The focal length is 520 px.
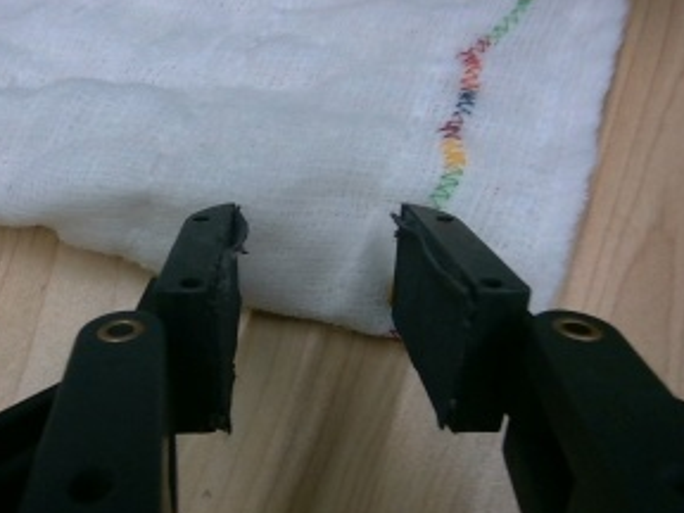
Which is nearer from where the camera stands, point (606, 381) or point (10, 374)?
point (606, 381)

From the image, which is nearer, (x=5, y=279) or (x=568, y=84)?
(x=5, y=279)

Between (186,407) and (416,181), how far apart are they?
63mm

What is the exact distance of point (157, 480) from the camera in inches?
1.86

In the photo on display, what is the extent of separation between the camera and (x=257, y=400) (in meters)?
0.108

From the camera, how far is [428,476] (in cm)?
10.5

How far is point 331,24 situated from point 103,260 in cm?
8.1

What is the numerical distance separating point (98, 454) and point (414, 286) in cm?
5.7

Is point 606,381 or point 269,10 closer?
point 606,381

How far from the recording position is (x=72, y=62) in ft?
0.376

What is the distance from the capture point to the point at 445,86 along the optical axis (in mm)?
120

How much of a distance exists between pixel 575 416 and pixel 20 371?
0.107 meters

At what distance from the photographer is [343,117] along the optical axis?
0.110 m

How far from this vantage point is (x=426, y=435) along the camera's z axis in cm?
10.8

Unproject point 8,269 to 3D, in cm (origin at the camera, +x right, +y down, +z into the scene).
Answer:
(-7.9, 0.3, 11.4)

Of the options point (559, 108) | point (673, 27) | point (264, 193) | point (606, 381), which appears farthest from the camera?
point (673, 27)

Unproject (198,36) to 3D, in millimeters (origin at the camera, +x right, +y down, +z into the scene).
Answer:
(-35, -54, 123)

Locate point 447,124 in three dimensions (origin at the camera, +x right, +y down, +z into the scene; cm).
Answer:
(2.2, -2.8, 11.4)

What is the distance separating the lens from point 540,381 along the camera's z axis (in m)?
0.067

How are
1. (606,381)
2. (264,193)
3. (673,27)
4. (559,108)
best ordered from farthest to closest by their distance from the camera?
1. (673,27)
2. (559,108)
3. (264,193)
4. (606,381)

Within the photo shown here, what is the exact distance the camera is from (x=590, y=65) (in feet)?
0.457

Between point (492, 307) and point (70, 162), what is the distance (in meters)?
0.093

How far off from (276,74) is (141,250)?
0.050m
